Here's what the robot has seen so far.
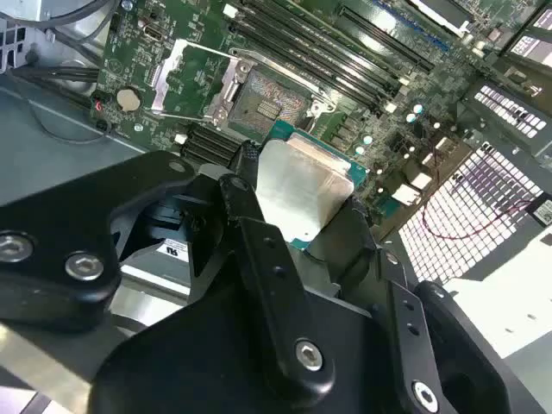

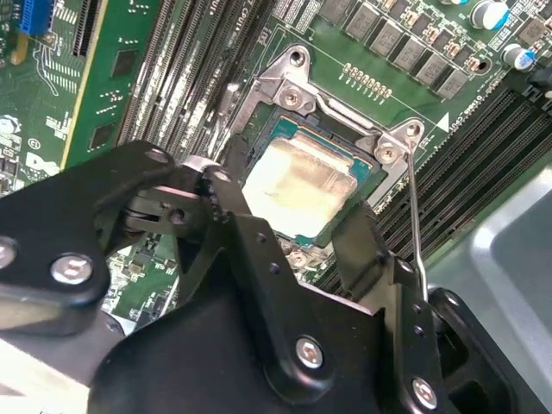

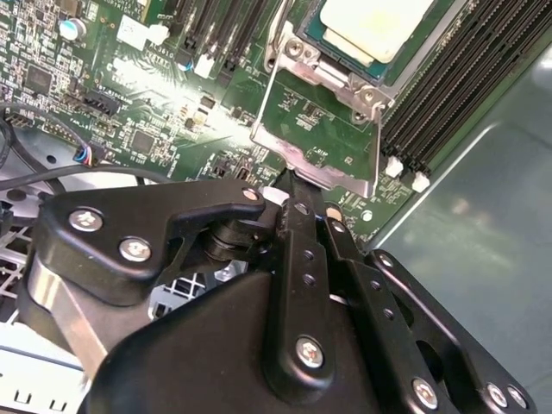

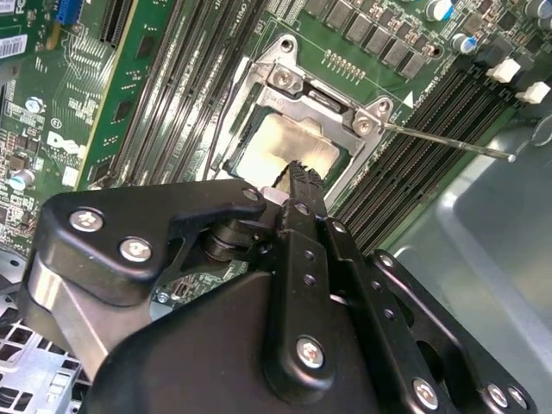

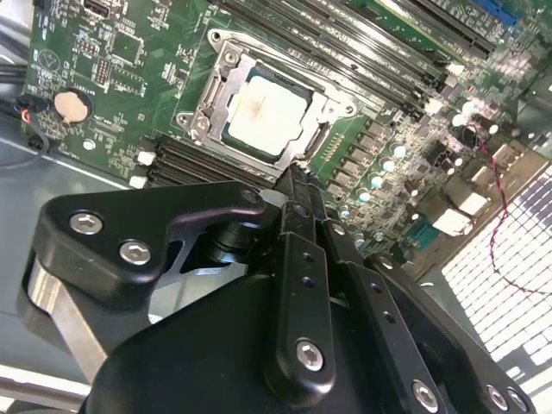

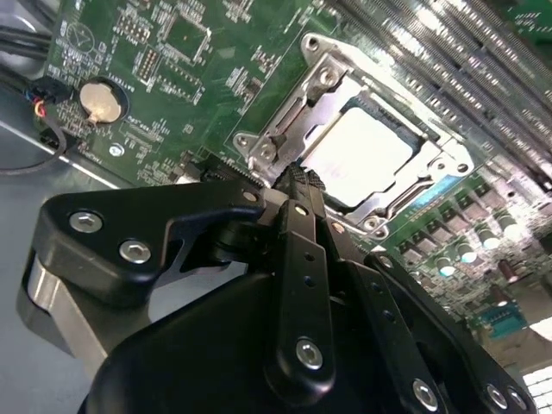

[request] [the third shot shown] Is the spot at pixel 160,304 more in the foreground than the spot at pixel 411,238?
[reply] yes
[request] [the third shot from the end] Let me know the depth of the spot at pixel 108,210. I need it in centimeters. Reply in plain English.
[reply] The spot at pixel 108,210 appears at a camera distance of 7.5 centimetres.
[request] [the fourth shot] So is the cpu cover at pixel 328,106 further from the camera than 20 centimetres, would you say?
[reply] no
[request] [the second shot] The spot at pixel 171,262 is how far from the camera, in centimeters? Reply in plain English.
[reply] The distance between the lens and the spot at pixel 171,262 is 18.9 centimetres.
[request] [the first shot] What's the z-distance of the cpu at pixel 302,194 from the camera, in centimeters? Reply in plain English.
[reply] The distance from the camera to the cpu at pixel 302,194 is 14.7 centimetres.
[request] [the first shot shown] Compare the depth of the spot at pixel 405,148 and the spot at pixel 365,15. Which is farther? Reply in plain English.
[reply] Between the spot at pixel 365,15 and the spot at pixel 405,148, the one that lies farther from the camera is the spot at pixel 405,148.
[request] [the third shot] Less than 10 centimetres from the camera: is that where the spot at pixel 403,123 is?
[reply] no
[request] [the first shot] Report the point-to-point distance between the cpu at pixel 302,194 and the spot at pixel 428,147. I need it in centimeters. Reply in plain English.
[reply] The cpu at pixel 302,194 and the spot at pixel 428,147 sit about 21.6 centimetres from each other.
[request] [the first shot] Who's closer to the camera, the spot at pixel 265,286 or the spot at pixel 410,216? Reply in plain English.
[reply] Depth-wise, of the spot at pixel 265,286 and the spot at pixel 410,216, the nearer is the spot at pixel 265,286.
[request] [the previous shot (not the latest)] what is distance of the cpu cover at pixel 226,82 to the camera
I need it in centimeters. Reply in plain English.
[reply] In camera coordinates, the cpu cover at pixel 226,82 has a depth of 20.7 centimetres.
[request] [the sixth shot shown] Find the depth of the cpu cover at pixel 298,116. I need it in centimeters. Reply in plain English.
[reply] As far as I can tell, the cpu cover at pixel 298,116 is 15.4 centimetres from the camera.
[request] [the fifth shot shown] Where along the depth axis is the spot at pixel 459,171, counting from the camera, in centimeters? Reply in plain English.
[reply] The spot at pixel 459,171 is at a depth of 24.9 centimetres.
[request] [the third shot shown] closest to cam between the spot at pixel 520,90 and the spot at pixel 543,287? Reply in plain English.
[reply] Of the spot at pixel 520,90 and the spot at pixel 543,287, nearest the camera position is the spot at pixel 520,90.
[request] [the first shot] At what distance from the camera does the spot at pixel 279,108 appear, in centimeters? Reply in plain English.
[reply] The depth of the spot at pixel 279,108 is 30.2 centimetres.
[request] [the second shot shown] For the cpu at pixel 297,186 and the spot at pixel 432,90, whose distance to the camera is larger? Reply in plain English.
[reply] Looking at the cpu at pixel 297,186 and the spot at pixel 432,90, the one further back is the cpu at pixel 297,186.
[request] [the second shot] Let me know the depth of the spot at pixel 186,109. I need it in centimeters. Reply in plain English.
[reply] The spot at pixel 186,109 lies at roughly 13.7 centimetres from the camera.
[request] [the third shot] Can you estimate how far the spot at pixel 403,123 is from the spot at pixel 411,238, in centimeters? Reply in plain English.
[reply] The distance of the spot at pixel 411,238 from the spot at pixel 403,123 is about 7.1 centimetres.
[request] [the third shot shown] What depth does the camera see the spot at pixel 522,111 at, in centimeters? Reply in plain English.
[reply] The z-distance from the camera to the spot at pixel 522,111 is 17.3 centimetres.
